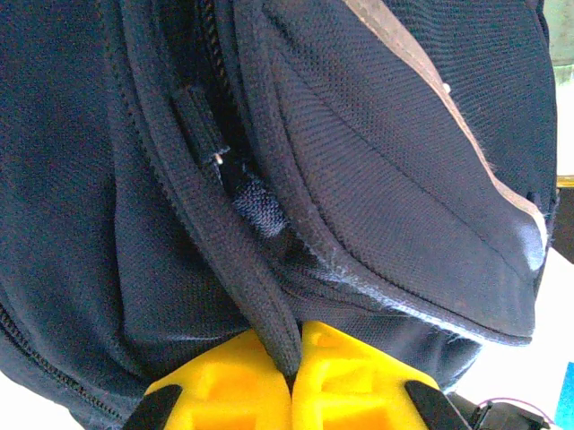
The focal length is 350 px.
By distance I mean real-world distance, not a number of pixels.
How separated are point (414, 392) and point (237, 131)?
0.057m

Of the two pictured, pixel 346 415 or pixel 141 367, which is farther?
pixel 141 367

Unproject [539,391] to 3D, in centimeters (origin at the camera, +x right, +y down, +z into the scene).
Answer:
(52.7, 37.4, 73.2)

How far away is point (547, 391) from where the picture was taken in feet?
2.366

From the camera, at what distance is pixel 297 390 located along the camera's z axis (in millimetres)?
62

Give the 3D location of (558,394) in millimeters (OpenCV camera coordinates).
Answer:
(548, 369, 709)

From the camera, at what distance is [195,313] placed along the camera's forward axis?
0.266 ft

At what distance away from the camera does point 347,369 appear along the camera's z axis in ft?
0.233

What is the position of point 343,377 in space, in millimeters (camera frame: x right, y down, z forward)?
(11, 33, 70)

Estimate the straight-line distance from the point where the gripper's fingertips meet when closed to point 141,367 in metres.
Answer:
0.039

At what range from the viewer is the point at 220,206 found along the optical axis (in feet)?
0.216

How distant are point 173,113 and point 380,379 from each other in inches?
2.42

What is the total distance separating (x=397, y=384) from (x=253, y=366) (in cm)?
2.8

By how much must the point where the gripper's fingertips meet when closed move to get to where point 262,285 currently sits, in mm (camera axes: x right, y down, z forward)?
(-7, -21, -24)

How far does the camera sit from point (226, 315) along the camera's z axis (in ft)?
0.269

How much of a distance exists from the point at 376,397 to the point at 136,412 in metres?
0.039

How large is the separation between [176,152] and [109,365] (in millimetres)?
62

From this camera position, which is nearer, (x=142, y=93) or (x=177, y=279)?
(x=142, y=93)

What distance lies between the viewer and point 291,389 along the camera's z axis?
0.210 feet

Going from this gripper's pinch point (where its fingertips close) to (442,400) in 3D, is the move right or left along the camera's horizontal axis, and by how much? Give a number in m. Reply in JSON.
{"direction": "right", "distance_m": 0.024}

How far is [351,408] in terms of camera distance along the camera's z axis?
0.191ft

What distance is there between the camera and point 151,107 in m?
0.060
